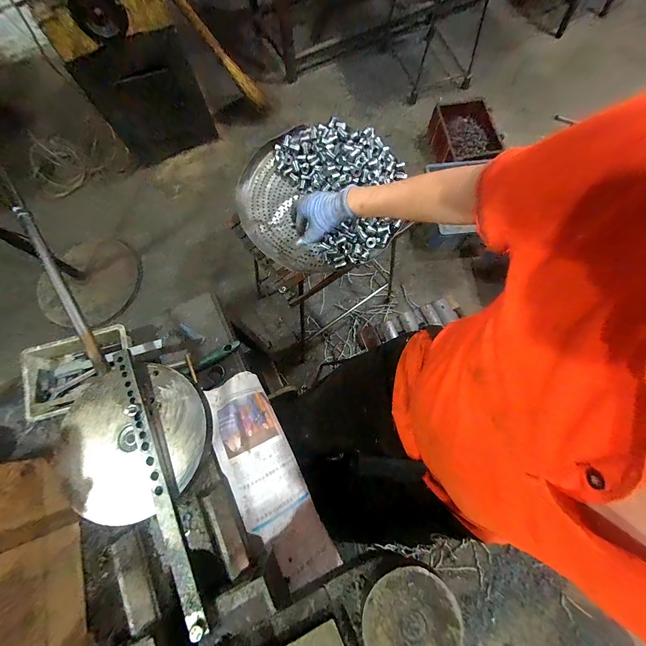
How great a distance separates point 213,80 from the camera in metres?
1.397

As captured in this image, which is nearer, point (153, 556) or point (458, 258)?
point (153, 556)

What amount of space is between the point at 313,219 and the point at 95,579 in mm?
680

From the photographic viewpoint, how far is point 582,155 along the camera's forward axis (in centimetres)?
19.4

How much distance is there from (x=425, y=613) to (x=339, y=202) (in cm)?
53.3

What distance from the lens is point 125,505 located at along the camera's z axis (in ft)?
1.146

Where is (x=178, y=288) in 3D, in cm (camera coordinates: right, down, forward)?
(-65.8, -15.5, 134.0)

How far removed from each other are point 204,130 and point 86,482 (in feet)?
5.744

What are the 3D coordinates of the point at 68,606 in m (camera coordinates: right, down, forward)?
(-0.365, 0.406, 0.420)

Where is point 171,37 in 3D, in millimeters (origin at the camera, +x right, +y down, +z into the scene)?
(-633, -1193, 1227)

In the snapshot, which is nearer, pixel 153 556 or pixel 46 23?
pixel 153 556

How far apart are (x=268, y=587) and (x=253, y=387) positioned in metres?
0.276

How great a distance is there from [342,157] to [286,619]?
76.5 centimetres

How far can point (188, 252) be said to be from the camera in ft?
4.542

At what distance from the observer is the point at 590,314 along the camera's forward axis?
18.0 centimetres

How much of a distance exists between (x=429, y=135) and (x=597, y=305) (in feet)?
5.580

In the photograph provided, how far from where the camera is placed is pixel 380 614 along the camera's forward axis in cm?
29.6

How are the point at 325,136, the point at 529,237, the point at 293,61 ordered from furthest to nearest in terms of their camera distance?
the point at 293,61
the point at 325,136
the point at 529,237

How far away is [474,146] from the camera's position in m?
1.422

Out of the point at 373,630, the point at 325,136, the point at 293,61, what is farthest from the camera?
the point at 293,61

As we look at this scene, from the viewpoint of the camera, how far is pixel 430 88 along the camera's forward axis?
5.555 ft

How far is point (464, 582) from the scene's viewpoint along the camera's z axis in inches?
41.27

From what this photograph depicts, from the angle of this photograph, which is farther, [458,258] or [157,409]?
[458,258]
